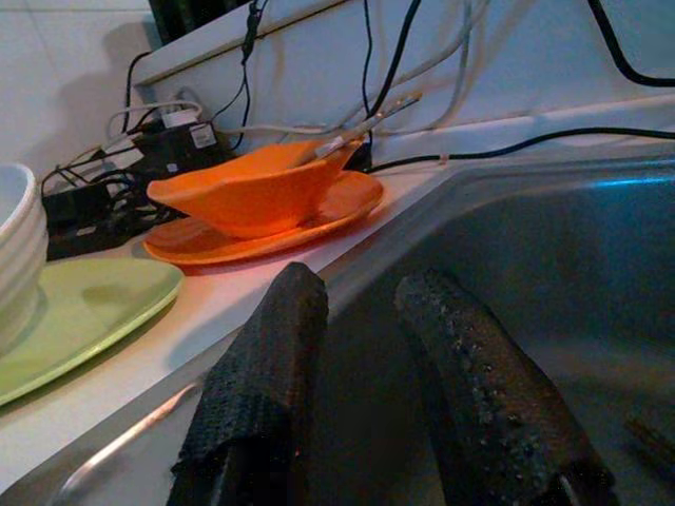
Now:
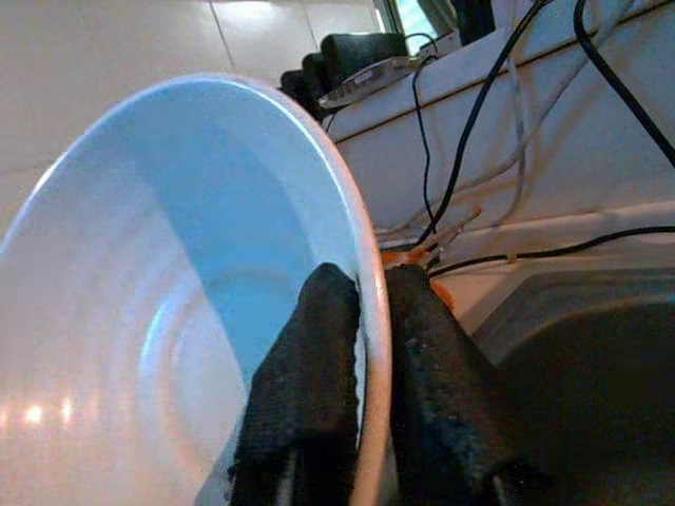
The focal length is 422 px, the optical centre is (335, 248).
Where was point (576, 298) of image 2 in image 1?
[501, 188]
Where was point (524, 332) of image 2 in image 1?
[450, 213]
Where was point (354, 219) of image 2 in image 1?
moved
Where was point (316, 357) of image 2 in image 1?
on the gripper
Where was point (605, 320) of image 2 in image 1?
[526, 205]
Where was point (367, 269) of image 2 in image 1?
moved
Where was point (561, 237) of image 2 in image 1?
[492, 140]
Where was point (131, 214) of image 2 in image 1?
out of view
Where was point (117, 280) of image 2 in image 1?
out of view
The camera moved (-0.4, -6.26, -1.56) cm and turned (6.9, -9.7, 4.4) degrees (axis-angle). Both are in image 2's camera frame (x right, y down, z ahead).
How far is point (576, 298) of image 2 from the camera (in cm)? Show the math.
Same point in image 1: (501, 188)
Lens distortion: small
Without the rotation = (501, 188) rotated by (-6.9, 9.7, -4.4) degrees = (584, 220)
Parallax in y = 220 - 298 = -78 px
Pixels from centre = 220 - 248 = -28 px
Depth = (focal length * move down - pixels from centre * move ahead) / parallax = (422 * (-6.26) - (-28) * (-1.56)) / (-78) = (-2641.72 - 43.68) / (-78) = -2685.4 / (-78) = 34.4 cm
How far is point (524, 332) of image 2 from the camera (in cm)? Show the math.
Same point in image 1: (450, 213)
Lens distortion: small
Without the rotation = (450, 213) rotated by (-6.9, 9.7, -4.4) degrees = (529, 251)
Parallax in y = 251 - 332 = -81 px
Pixels from centre = 251 - 248 = 3 px
Depth = (focal length * move down - pixels from centre * move ahead) / parallax = (422 * (-6.26) - 3 * (-1.56)) / (-81) = (-2641.72 - (-4.68)) / (-81) = -2637.04 / (-81) = 32.6 cm
